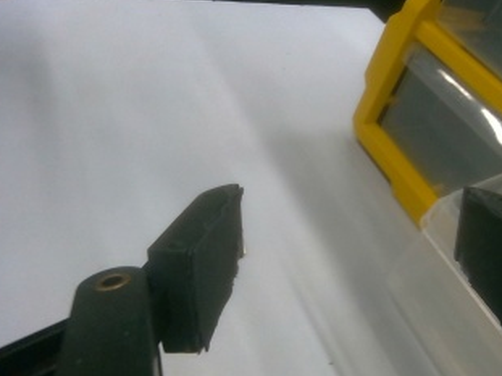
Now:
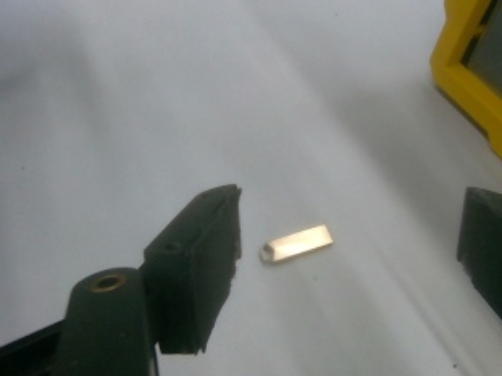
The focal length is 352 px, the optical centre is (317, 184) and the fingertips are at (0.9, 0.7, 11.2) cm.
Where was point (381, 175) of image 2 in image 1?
[299, 205]
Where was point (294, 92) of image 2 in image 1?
[236, 127]
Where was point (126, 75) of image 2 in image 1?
[83, 90]
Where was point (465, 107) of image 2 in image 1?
[376, 158]
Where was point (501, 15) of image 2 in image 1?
[406, 91]
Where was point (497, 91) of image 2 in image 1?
[402, 149]
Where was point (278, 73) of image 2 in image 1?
[224, 109]
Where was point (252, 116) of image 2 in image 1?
[195, 143]
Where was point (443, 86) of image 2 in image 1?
[361, 139]
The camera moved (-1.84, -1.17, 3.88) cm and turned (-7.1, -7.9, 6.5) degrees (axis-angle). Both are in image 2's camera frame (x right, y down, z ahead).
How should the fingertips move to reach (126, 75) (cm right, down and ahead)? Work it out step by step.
Match in image 1: (83, 90)
Lens distortion: small
Without the rotation = (83, 90) rotated by (7.1, 7.9, -6.5) degrees = (130, 75)
Shift in x = 130 - 126 = 4 px, too small to triangulate
Estimated depth: about 24.7 cm
Right of the camera = (x - centre x) * depth / focal length = (126 - 317) * 24.7 / 352 = -13.4 cm
Down from the camera = (y - centre y) * depth / focal length = (75 - 184) * 24.7 / 352 = -7.6 cm
From the fingertips = (right, down, depth) - fingertips = (-13.4, -7.6, 24.7) - (0.9, 0.7, 11.2) = (-14.3, -8.3, 13.5) cm
Would closing now pinch that exact spot? no
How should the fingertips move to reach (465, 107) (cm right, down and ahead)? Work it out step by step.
Match in image 1: (376, 158)
Lens distortion: small
Without the rotation = (376, 158) rotated by (7.1, 7.9, -6.5) degrees = (423, 102)
Shift in x = 423 - 465 = -42 px
Pixels from centre = 423 - 317 = 106 px
Depth = (focal length * move right - pixels from centre * move ahead) / shift = (352 * (-1.84) - 106 * 3.88) / (-42) = (-647.68 - 411.28) / (-42) = -1058.96 / (-42) = 25.2 cm
Right of the camera = (x - centre x) * depth / focal length = (465 - 317) * 25.2 / 352 = 10.6 cm
Down from the camera = (y - centre y) * depth / focal length = (107 - 184) * 25.2 / 352 = -5.5 cm
From the fingertips = (right, down, depth) - fingertips = (10.6, -5.5, 25.2) - (0.9, 0.7, 11.2) = (9.7, -6.2, 14.0) cm
Would closing now pinch that exact spot? no
